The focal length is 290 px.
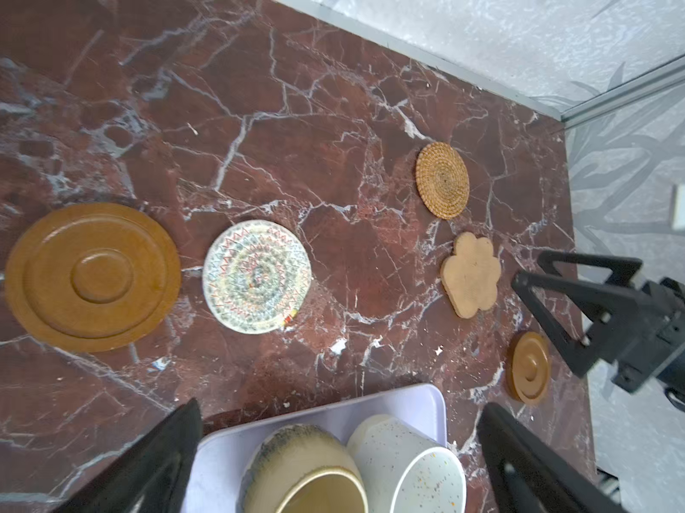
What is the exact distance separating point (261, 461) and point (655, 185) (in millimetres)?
791

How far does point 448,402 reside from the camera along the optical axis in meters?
0.403

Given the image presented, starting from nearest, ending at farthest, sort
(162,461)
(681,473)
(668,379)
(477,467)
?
(162,461) < (668,379) < (477,467) < (681,473)

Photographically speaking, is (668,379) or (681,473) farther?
(681,473)

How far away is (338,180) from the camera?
346mm

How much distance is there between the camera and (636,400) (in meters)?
0.579

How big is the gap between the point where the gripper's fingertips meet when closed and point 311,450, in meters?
0.166

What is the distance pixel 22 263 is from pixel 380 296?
0.321m

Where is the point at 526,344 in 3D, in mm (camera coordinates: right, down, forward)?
(305, 136, 483)

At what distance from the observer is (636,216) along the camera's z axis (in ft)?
1.910

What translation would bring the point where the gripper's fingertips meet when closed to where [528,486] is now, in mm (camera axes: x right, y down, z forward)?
(47, 2, -23)

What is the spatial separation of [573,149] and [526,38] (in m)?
0.336

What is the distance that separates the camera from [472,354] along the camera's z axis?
432 mm

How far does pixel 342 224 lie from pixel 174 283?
0.184 metres

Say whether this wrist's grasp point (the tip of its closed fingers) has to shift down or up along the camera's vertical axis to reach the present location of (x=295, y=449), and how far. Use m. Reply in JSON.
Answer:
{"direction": "down", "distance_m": 0.093}

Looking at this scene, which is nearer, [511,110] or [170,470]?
[170,470]

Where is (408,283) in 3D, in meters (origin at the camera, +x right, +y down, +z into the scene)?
(0.088, 0.033, 0.385)

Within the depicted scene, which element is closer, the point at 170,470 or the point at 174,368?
the point at 170,470

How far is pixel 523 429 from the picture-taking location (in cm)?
7.9

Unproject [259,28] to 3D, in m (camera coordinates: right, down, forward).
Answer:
(-0.091, -0.234, 0.314)

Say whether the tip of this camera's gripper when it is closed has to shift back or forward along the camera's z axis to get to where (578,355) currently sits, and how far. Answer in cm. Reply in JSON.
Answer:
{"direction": "forward", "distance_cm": 11.8}

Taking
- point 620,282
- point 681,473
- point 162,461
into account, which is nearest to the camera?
point 162,461

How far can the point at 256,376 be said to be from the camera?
285mm

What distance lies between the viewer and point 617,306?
194mm

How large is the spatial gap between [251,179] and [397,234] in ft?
0.635

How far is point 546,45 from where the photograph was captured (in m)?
0.475

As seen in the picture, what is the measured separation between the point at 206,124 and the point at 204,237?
0.104 m
